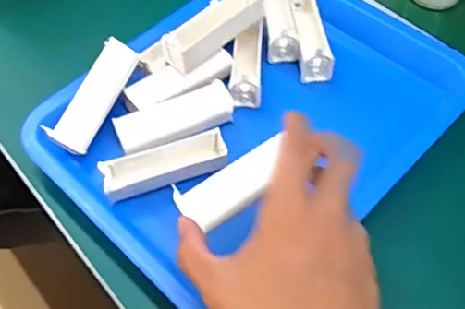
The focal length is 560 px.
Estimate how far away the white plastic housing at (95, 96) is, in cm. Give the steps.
Endpoints: (132, 49), (59, 145)
True span ≈ 10.3 cm
Span in pixels = √((132 − 59)² + (145 − 49)²) = 121 px
Distance from the camera = focal length × true span ÷ span in pixels = 560 × 10.3 ÷ 121 = 47.7 cm
